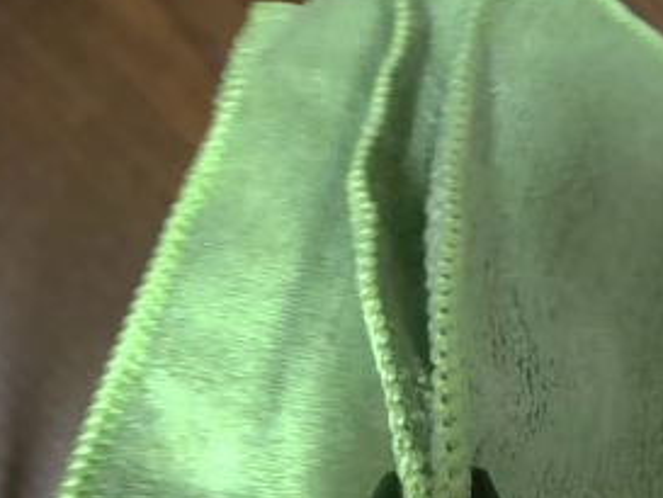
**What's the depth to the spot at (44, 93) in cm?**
16.4 cm

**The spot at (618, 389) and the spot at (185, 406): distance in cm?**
9.1 cm

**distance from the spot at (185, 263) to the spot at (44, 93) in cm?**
4.4 cm

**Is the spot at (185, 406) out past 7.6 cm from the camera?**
yep

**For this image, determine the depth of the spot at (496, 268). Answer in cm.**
16.3 cm

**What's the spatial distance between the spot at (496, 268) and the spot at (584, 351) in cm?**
2.7 cm

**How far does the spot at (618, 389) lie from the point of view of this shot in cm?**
16.7 cm

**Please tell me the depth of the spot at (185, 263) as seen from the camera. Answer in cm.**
15.9 cm

